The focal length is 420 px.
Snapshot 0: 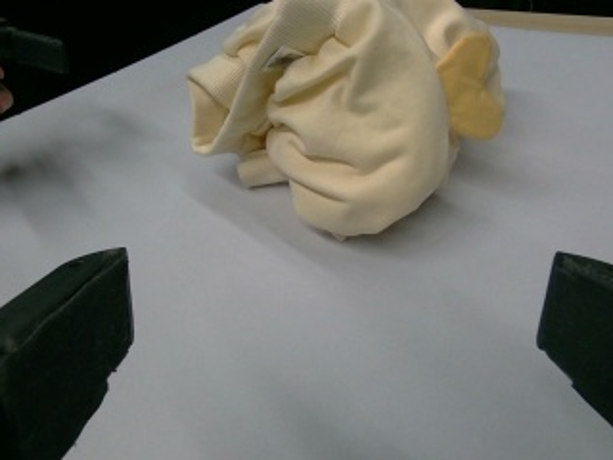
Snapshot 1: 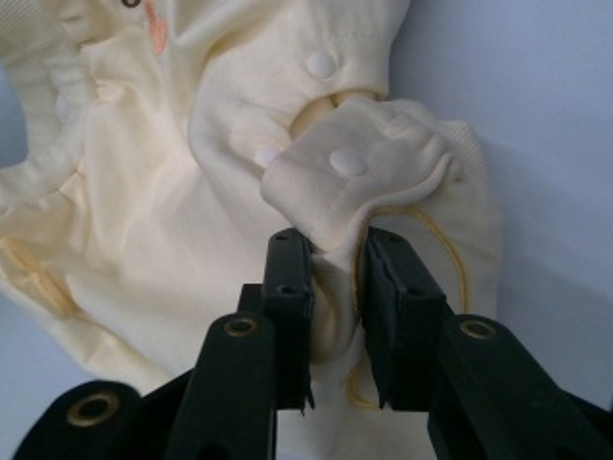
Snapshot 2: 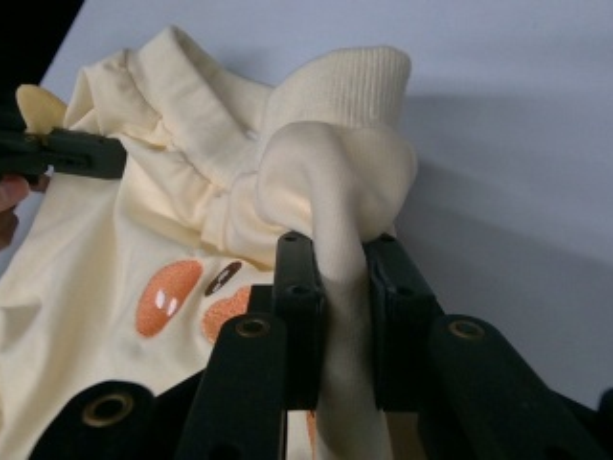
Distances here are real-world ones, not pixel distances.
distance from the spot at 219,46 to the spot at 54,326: 7.5 in
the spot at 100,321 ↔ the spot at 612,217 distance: 8.4 in
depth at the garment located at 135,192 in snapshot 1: 8.6 in
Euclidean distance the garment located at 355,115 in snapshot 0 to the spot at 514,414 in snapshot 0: 5.3 in
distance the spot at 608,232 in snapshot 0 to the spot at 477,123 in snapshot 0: 3.1 in
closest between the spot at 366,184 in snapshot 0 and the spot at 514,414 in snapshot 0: the spot at 514,414 in snapshot 0
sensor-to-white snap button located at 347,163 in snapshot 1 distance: 4.0 in
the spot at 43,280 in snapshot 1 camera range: 8.0 in
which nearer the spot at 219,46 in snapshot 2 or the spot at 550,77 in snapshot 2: the spot at 550,77 in snapshot 2
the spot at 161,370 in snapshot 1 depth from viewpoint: 7.1 in
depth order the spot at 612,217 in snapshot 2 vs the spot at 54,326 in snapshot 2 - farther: the spot at 54,326 in snapshot 2
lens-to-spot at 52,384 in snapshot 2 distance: 7.9 in
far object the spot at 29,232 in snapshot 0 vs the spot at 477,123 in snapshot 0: the spot at 29,232 in snapshot 0
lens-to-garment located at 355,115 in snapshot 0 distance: 7.5 in
